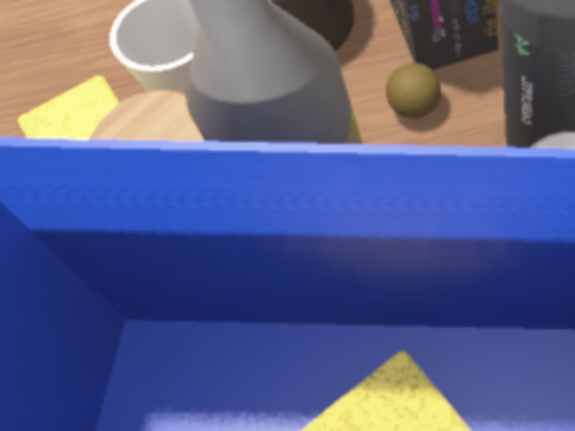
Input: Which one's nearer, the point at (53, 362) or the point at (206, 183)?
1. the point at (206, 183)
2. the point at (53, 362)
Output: 1. the point at (206, 183)
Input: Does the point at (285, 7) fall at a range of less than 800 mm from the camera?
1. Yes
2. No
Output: 1. Yes
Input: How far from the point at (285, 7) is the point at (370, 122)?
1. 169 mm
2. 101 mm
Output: 2. 101 mm
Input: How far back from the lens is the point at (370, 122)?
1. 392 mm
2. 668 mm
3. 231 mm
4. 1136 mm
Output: 2. 668 mm
